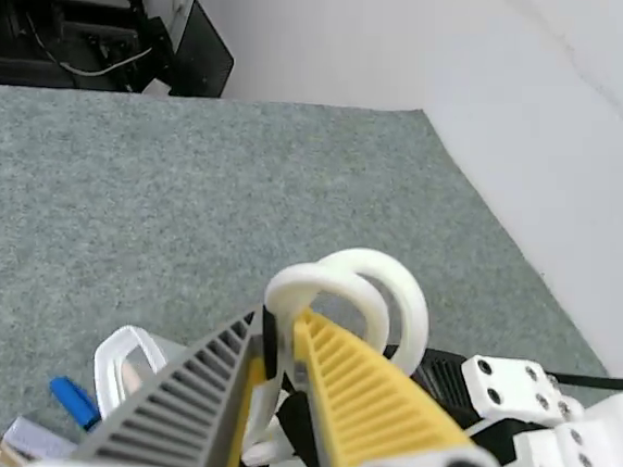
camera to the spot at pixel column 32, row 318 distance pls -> about 376mm
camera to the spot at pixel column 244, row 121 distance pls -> about 638mm
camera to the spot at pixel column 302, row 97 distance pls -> about 1143mm
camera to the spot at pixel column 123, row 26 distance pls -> about 1677mm
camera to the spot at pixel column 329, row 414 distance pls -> about 94mm
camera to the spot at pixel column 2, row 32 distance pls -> about 1460mm
